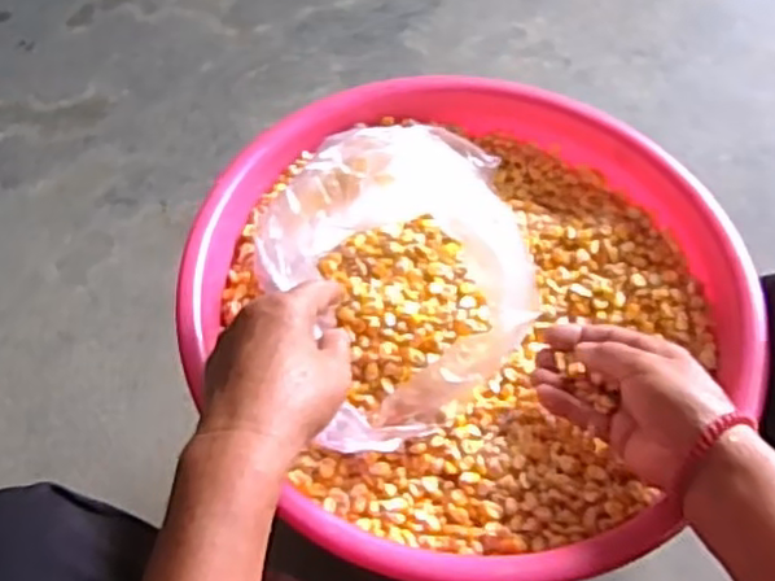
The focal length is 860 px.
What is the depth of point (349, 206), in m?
0.46
